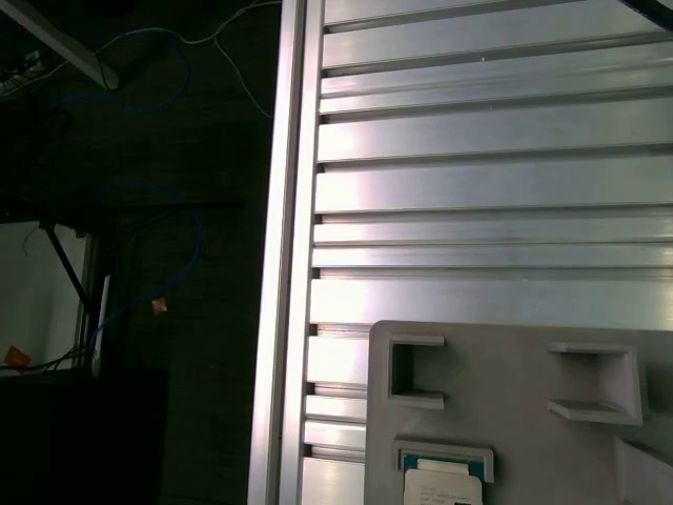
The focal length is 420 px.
Checking: how far is the point at (107, 139) from my camera right now? Spell it out.
=> Fifty-nine inches
What's the camera's distance to the point at (435, 477)? Spell it out.
=> Eleven inches
Is the camera more than 20 inches away from the point at (248, 160)?
=> Yes
